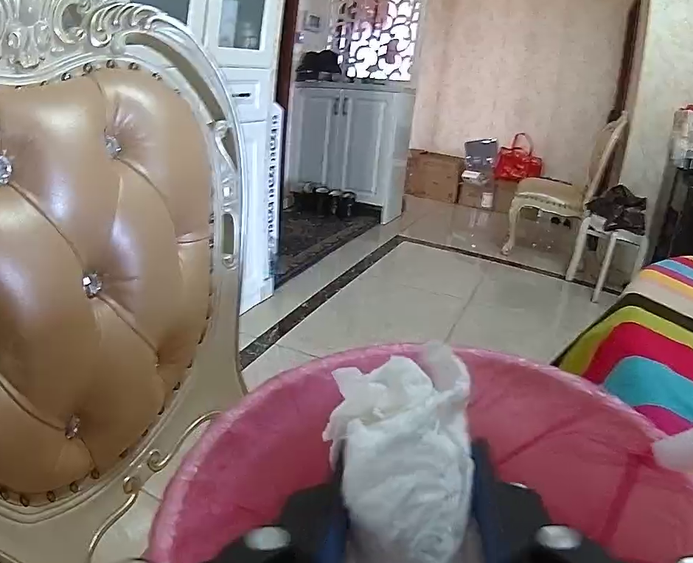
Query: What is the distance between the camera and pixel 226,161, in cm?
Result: ~55.4 cm
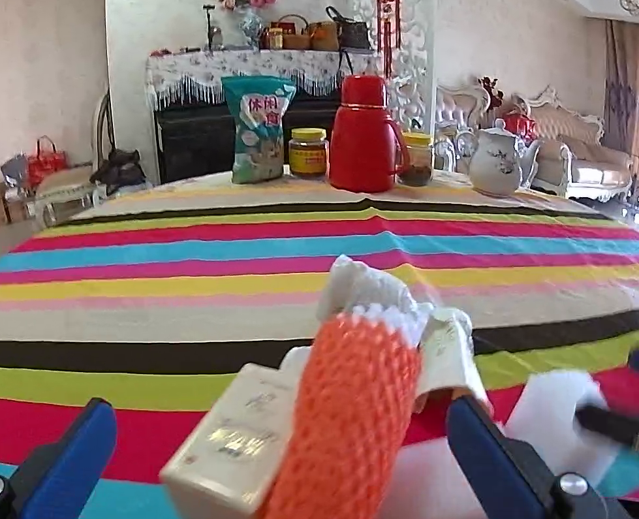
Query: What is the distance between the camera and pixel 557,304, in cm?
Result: ~41.6 cm
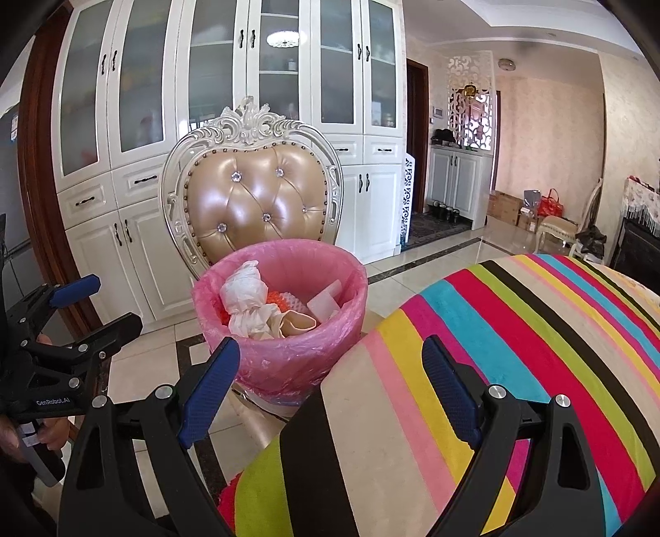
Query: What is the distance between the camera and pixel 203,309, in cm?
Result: ~29.0 cm
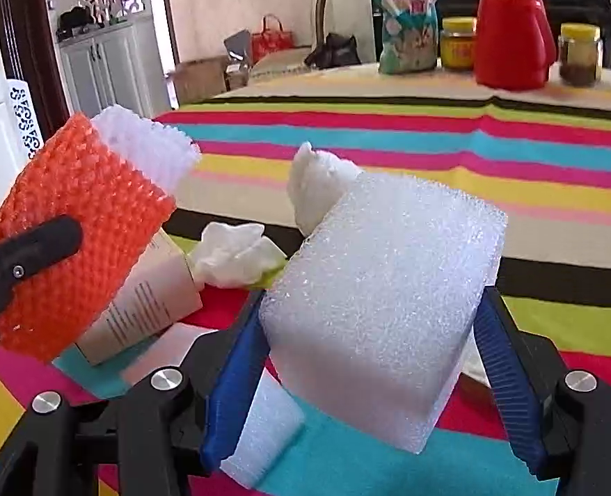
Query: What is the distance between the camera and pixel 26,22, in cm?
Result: ~252.3 cm
